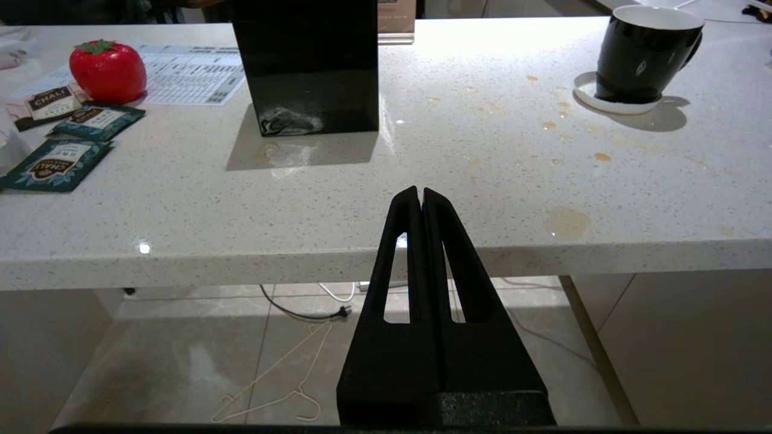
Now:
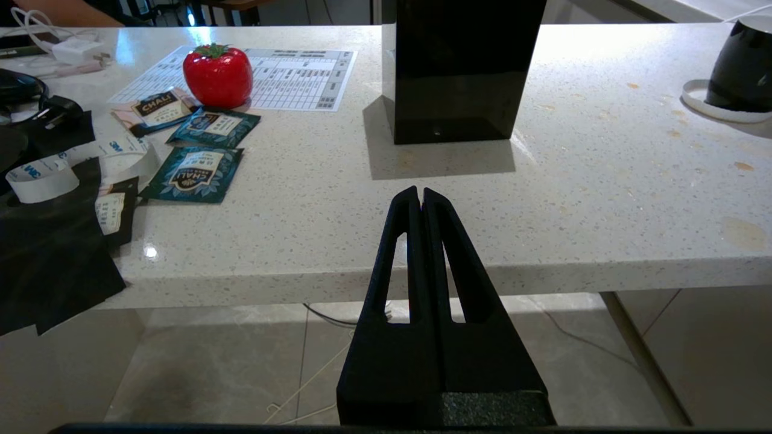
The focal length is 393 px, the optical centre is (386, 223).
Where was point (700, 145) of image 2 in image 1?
[570, 136]
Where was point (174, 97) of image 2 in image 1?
[68, 93]
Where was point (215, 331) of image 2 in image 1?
[178, 324]
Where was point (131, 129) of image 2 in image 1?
[16, 122]
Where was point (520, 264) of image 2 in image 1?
[328, 250]
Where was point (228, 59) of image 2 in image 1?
[114, 55]
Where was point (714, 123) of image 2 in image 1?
[595, 114]
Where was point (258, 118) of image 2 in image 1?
[143, 112]
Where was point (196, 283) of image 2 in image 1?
[19, 266]
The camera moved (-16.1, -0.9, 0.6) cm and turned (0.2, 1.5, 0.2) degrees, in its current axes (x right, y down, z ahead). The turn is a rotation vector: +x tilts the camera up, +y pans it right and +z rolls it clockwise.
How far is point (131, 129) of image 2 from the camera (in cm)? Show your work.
Same point in image 1: (16, 122)
Lens distortion: small
Corrected for the turn = (16, 122) rotated by (-0.2, -1.5, -0.2) degrees = (-4, 122)
Shift in x = -4 − 131 = -135 px
Pixels from centre = -4 − 386 = -390 px
Depth = (focal length × move right − pixels from centre × move ahead) ÷ shift = (393 × (-16.1) − (-390) × 0.6) ÷ (-135) = (-6327.3 − (-234)) ÷ (-135) = -6093.3 ÷ (-135) = 45.1 cm
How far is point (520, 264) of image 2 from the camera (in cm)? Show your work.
Same point in image 1: (328, 250)
Lens distortion: small
Corrected for the turn = (328, 250) rotated by (-0.2, -1.5, -0.2) degrees = (318, 252)
Shift in x = 318 − 520 = -202 px
Pixels from centre = 318 − 386 = -68 px
Depth = (focal length × move right − pixels from centre × move ahead) ÷ shift = (393 × (-16.1) − (-68) × 0.6) ÷ (-202) = (-6327.3 − (-40.8)) ÷ (-202) = -6286.5 ÷ (-202) = 31.1 cm
